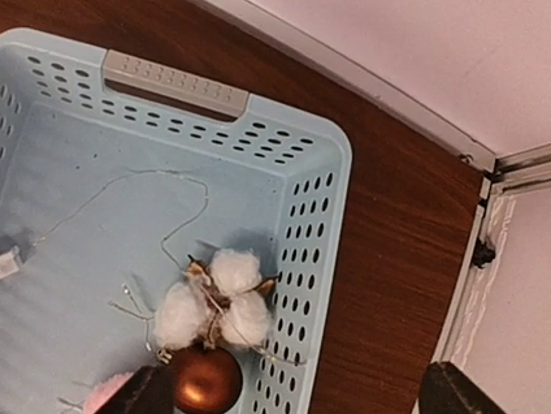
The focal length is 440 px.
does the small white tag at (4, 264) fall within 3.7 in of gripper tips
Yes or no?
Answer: no
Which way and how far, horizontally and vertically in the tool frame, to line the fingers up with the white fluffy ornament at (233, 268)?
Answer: 1.5 in left and 3.3 in down
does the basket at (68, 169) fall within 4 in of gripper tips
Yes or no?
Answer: no
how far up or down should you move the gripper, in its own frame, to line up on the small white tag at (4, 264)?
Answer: 2.5 in down
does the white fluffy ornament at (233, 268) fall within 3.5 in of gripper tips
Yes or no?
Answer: no
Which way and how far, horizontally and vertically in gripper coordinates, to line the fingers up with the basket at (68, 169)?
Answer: 5.8 in left and 1.1 in down
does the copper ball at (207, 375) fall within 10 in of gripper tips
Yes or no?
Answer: yes
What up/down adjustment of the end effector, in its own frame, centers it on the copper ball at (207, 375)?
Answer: 4.9 in down
